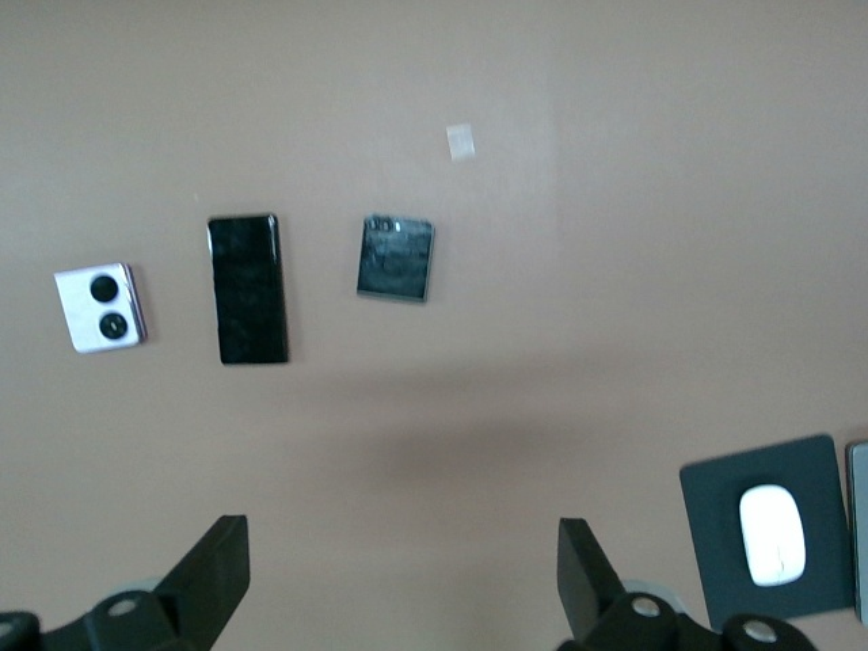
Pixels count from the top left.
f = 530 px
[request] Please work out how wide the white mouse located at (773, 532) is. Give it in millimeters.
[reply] 59 mm
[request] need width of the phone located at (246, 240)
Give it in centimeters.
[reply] 7.3 cm
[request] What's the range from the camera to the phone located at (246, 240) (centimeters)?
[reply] 54.1 cm
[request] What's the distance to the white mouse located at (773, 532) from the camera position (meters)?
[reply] 0.542 m
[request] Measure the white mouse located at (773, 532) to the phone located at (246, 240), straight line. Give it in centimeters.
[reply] 62.6 cm
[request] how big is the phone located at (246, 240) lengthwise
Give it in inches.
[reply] 6.0 in
